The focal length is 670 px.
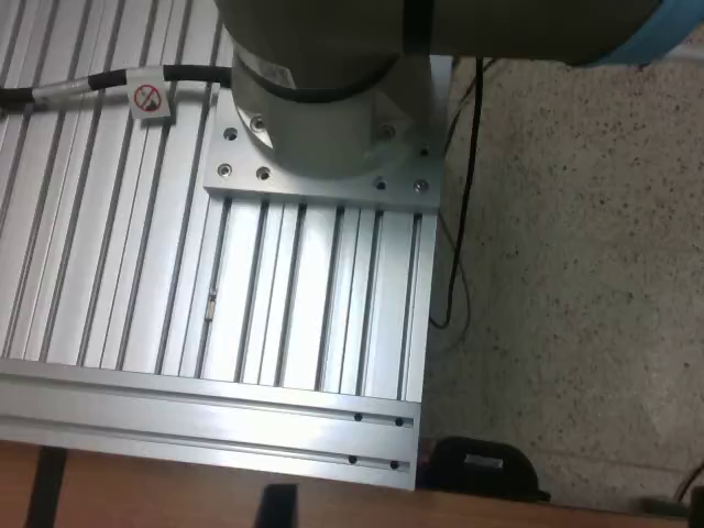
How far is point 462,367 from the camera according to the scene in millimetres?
1251

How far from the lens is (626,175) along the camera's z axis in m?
1.323

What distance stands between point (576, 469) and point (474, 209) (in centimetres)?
51.2

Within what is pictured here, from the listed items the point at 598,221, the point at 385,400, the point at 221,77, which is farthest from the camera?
the point at 598,221

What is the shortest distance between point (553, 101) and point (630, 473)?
0.725 metres

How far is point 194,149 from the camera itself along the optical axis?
539 mm

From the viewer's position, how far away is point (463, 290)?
1289 mm

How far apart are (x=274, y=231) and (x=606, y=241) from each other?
0.948 m

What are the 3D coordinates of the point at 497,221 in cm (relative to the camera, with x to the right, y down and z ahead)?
(28.8, -8.7, 132.0)

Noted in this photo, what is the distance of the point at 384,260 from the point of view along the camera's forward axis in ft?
1.665

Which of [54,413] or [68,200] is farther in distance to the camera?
[68,200]

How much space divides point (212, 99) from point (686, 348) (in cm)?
103.3

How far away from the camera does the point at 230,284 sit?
0.510 m

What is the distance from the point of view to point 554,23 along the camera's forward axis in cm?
28.8

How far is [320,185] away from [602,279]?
0.921 meters

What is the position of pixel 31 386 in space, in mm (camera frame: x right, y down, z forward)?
(-236, 89, 501)

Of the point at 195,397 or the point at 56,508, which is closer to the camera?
the point at 195,397

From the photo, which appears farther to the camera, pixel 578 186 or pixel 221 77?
pixel 578 186

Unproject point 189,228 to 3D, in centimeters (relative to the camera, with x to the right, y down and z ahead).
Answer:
(-12.6, -3.0, 52.6)

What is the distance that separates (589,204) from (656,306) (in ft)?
0.747

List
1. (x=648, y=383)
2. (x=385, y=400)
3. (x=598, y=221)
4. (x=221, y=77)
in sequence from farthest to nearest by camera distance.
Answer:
(x=598, y=221) → (x=648, y=383) → (x=221, y=77) → (x=385, y=400)

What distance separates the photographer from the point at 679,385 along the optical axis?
121.8 centimetres

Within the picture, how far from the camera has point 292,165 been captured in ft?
1.628
